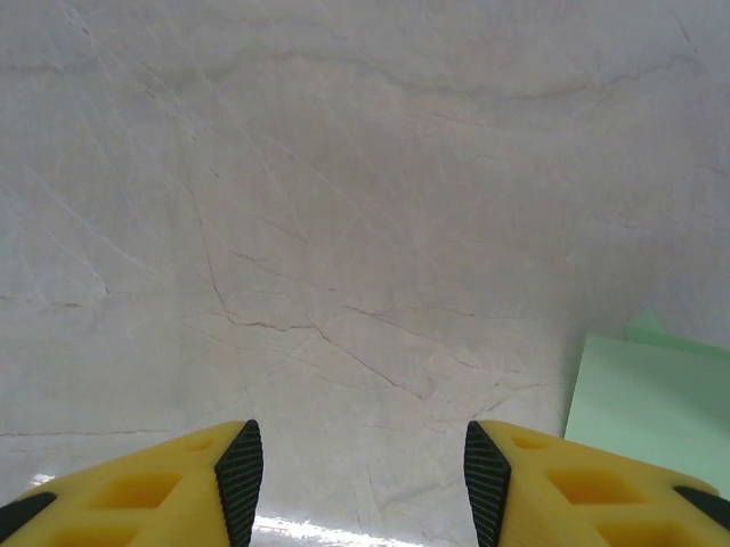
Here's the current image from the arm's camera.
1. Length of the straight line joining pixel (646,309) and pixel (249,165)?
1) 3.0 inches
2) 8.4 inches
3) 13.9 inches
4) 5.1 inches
2
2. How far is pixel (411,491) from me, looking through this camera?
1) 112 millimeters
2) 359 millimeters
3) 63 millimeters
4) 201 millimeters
4
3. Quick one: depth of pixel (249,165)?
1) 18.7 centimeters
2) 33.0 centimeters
1
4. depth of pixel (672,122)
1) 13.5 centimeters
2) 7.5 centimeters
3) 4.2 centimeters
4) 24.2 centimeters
4
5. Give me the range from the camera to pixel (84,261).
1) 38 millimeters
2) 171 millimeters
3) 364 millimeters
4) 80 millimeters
2
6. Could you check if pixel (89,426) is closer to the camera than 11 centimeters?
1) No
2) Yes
1
